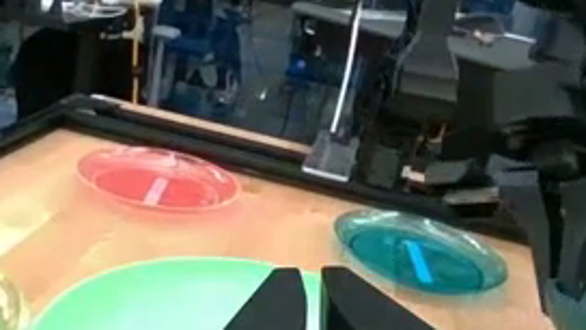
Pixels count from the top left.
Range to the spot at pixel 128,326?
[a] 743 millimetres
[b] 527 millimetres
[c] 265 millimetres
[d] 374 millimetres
[d] 374 millimetres
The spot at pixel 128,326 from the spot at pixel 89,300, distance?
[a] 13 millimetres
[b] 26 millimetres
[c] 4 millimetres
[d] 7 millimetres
[b] 26 millimetres
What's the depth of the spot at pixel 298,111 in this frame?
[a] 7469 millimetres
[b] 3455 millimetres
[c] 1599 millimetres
[b] 3455 millimetres
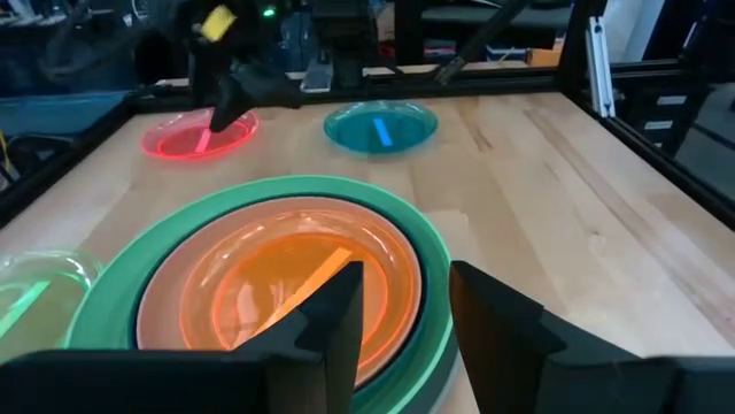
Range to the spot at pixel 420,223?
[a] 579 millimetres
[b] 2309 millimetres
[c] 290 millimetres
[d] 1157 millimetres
[c] 290 millimetres
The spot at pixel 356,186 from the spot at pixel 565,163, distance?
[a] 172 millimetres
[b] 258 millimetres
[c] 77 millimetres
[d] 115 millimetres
[b] 258 millimetres
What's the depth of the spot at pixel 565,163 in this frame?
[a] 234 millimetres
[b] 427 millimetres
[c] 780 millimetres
[b] 427 millimetres
